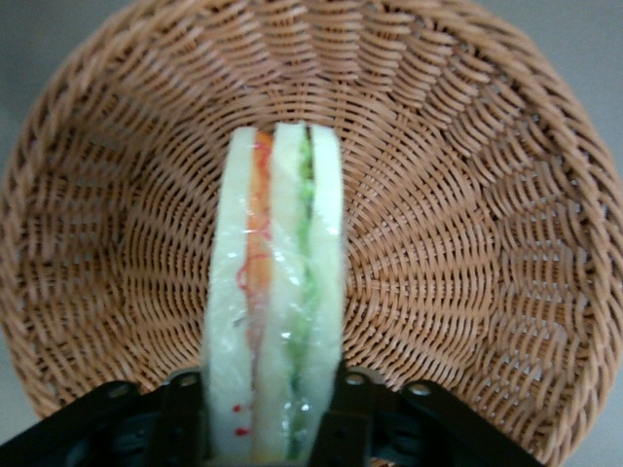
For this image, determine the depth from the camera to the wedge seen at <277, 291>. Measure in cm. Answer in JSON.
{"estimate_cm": 12.9}
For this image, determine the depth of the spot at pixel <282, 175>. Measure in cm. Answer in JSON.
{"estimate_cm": 14.0}
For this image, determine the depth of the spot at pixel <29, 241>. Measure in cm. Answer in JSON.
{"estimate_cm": 18.3}
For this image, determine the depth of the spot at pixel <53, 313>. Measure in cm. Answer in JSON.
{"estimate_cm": 19.7}
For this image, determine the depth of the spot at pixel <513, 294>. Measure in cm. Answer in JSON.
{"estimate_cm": 20.3}
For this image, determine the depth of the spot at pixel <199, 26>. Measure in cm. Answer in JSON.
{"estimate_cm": 16.5}
